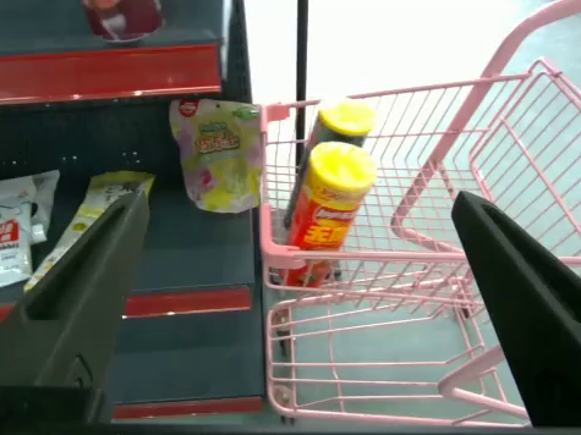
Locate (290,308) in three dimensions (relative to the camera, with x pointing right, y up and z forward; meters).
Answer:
(-0.004, -0.243, 1.076)

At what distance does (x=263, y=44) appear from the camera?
2.236 metres

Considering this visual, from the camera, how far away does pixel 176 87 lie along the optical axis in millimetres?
365

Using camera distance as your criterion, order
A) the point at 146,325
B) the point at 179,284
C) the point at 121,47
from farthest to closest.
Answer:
the point at 146,325
the point at 179,284
the point at 121,47

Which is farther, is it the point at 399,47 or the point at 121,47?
the point at 399,47

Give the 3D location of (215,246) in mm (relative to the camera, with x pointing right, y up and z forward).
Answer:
(-136, -52, 721)

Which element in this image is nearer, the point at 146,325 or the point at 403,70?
the point at 146,325

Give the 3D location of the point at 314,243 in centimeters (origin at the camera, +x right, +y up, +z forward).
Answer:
(2.7, -3.1, 47.2)

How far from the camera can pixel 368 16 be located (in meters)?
2.635

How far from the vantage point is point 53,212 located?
0.762m

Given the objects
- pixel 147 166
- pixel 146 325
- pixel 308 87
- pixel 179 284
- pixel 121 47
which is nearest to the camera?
pixel 121 47

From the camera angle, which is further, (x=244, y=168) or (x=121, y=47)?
(x=244, y=168)

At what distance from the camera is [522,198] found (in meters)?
1.580

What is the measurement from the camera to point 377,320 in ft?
3.913

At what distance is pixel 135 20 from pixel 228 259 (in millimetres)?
439

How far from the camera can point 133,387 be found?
933 mm

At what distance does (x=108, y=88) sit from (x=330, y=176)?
8.77 inches

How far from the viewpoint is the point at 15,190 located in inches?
28.64

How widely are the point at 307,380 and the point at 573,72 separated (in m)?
2.244

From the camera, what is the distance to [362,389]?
3.464 feet

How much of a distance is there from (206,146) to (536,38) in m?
2.556

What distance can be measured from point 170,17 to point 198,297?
43.9 cm

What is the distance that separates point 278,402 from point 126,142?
659mm
